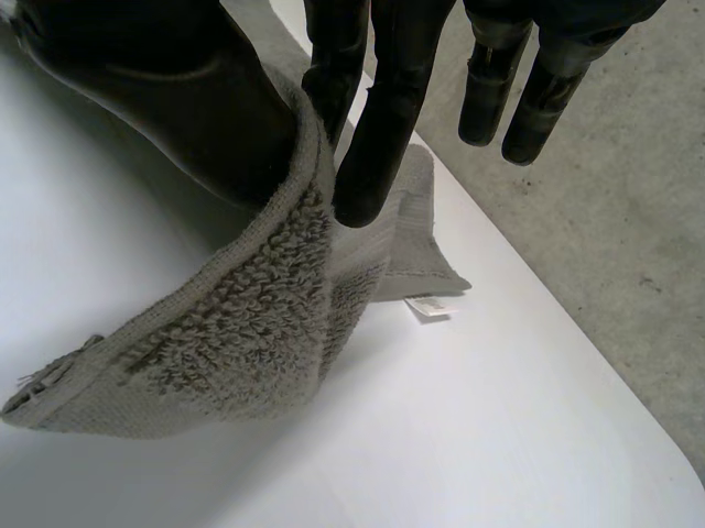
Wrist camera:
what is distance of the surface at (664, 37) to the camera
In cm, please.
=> About 52.7 centimetres.
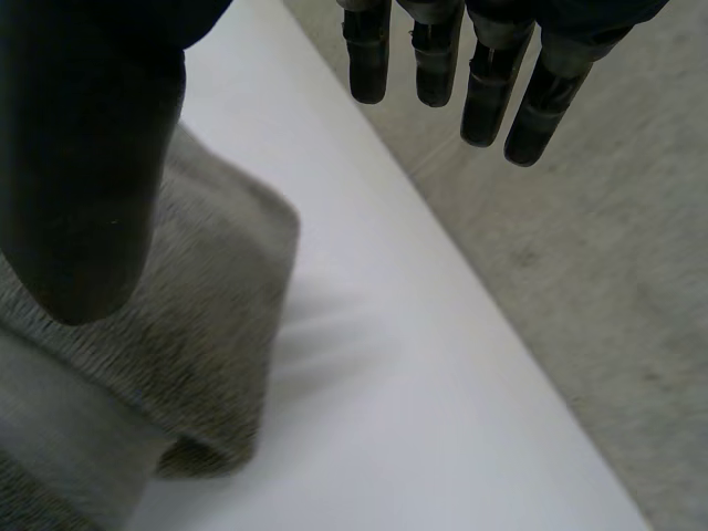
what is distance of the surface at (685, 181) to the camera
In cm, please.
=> About 48.9 centimetres.
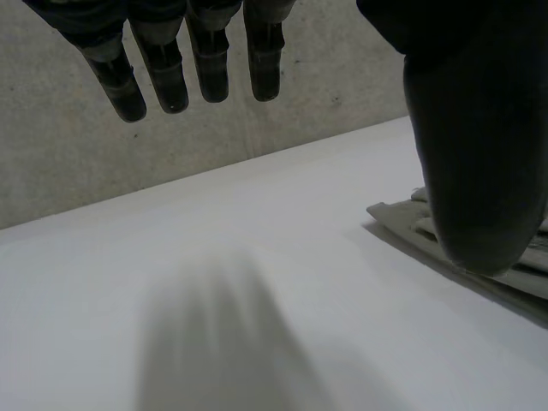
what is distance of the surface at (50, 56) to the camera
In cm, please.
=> About 54.8 centimetres.
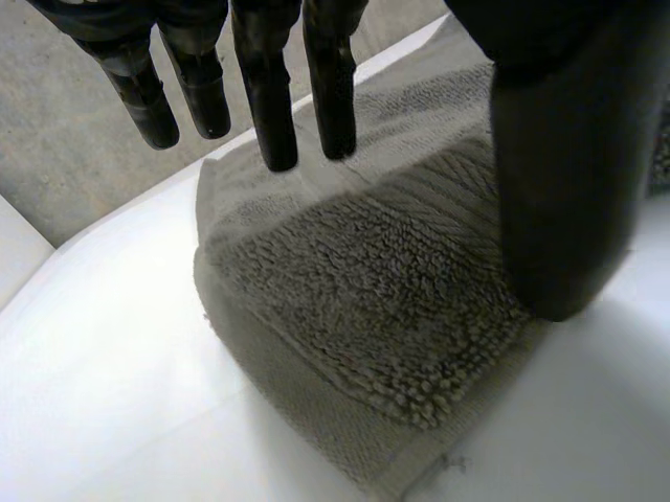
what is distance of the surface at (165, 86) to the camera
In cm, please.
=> About 56.6 centimetres.
